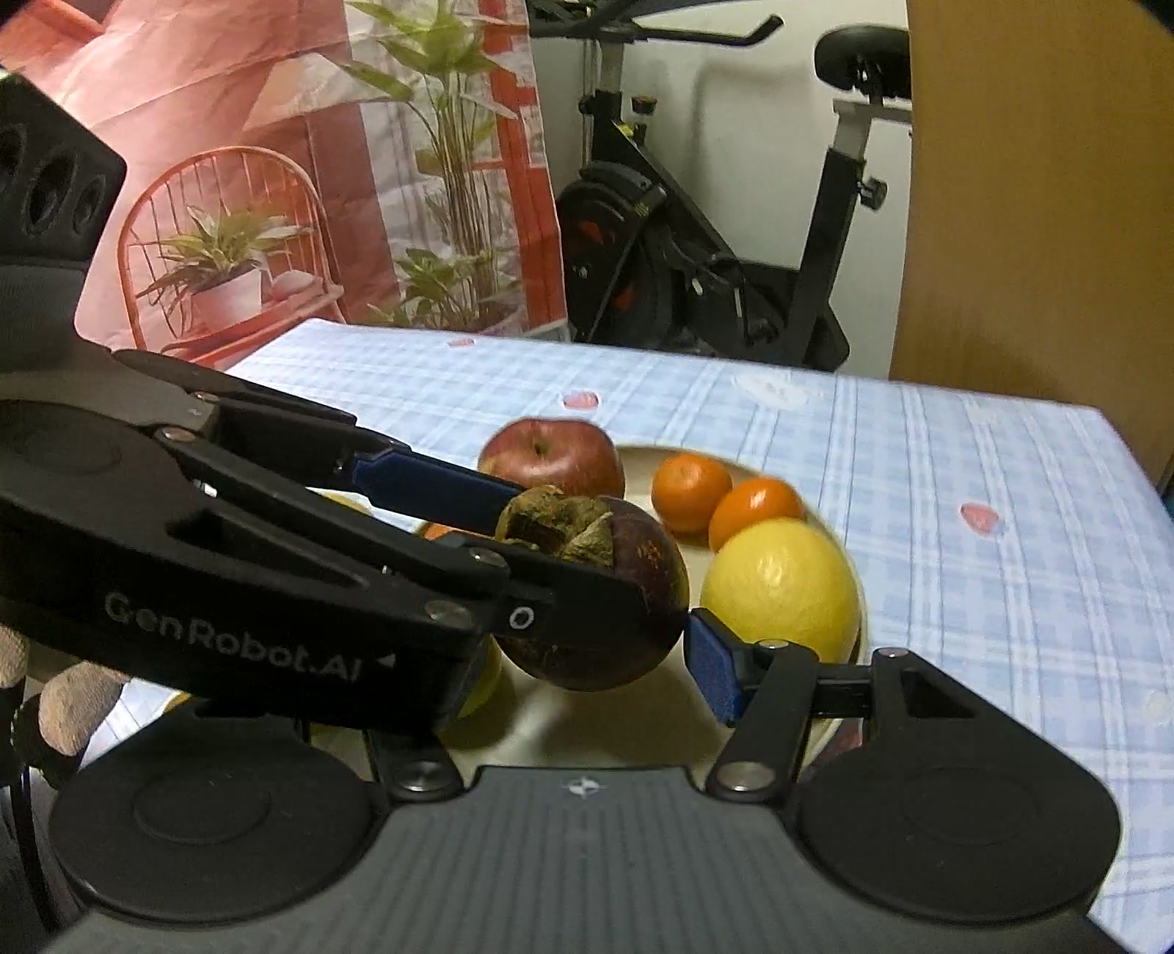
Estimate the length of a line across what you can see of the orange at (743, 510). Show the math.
Actual span ≈ 3.7 cm
Opposite edges: (709, 524), (795, 491)
Span in the image = √((795 − 709)² + (524 − 491)²) = 92 px
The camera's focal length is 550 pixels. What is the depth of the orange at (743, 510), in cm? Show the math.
Depth = focal length × actual span / span in the image = 550 × 3.7 / 92 = 22.1 cm
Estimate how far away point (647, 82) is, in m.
1.113
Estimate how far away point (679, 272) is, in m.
1.082
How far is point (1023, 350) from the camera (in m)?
0.340
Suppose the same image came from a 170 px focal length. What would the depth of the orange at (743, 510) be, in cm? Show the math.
Depth = focal length × actual span / span in the image = 170 × 3.7 / 92 = 6.8 cm
